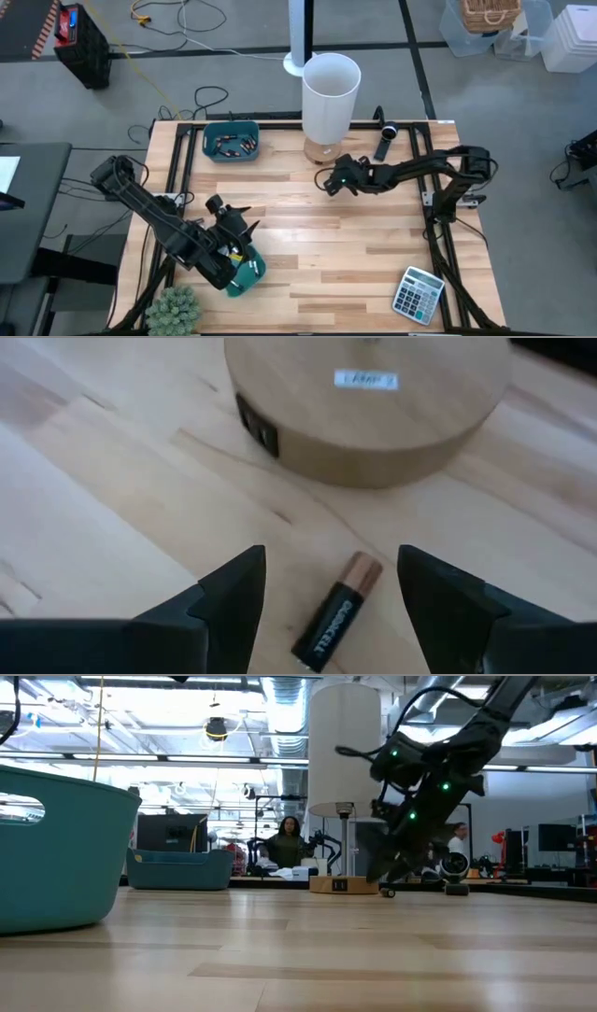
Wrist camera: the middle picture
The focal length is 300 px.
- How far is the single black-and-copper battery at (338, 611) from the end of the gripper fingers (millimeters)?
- 21mm
